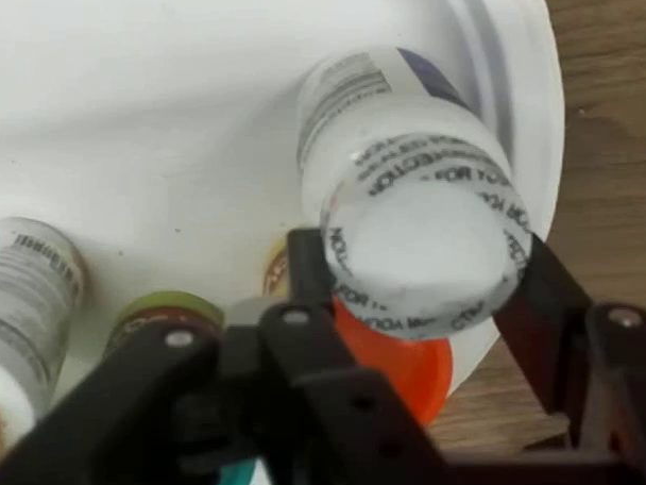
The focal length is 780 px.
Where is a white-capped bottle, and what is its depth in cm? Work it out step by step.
Pixel: (413, 204)
Edges: (321, 225), (503, 150)
Span in pixels = √((503 − 321)² + (225 − 150)²) = 197 px
Real span ≈ 3.9 cm
Distance = focal length × real span ÷ span in pixels = 780 × 3.9 ÷ 197 = 15.4 cm
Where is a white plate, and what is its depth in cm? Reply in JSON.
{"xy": [40, 27], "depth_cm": 21.0}
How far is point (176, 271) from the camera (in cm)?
23.9
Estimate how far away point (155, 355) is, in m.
0.114
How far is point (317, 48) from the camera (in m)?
0.217
